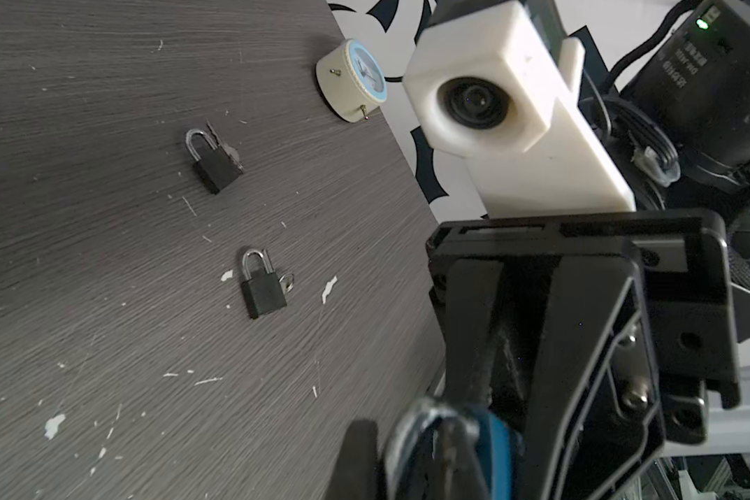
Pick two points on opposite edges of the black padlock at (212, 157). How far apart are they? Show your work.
True size ≈ 5.5 cm
Opposite edges: (192, 129), (231, 183)
Apparent size = sqrt((231 - 192)^2 + (183 - 129)^2) = 67 px
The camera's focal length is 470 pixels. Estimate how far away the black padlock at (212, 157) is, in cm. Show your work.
Distance from the camera = focal length * true size / apparent size = 470 * 5.5 / 67 = 38.6 cm
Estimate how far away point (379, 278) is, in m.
0.522
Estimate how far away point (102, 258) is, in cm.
28.9
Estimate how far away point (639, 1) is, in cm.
59.7
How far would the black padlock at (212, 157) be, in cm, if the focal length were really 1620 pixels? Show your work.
Distance from the camera = focal length * true size / apparent size = 1620 * 5.5 / 67 = 133.0 cm
